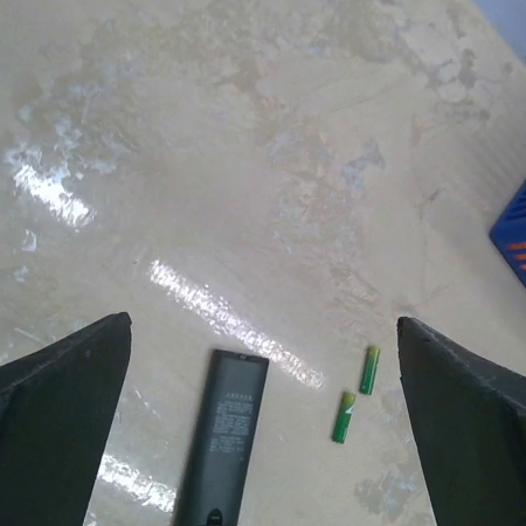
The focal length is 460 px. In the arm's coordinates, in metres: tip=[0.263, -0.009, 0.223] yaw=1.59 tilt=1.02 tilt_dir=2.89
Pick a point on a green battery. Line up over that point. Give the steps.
Green battery: at (348, 398)
Where the gripper would land: (155, 312)
Gap right in the image ≈ 0.167 m
Gap up in the image ≈ -0.075 m
Image right, in the arm's axes = (cos(yaw), sin(yaw)) = (cos(1.59), sin(1.59)) = (-0.019, 1.000)
Image up, in the arm's axes = (-sin(yaw), cos(yaw)) = (-1.000, -0.019)
Move = gap right × image right + gap up × image up = 0.167 × (-0.019, 1.000) + (-0.075) × (-1.000, -0.019) = (0.072, 0.168) m
New position = tip + move = (0.263, -0.009) + (0.072, 0.168) = (0.335, 0.159) m
Length of the move = √(0.072² + 0.168²) = 0.183 m
Lined up before moving (within 0.02 m)? 0.183 ≥ 0.02, so no
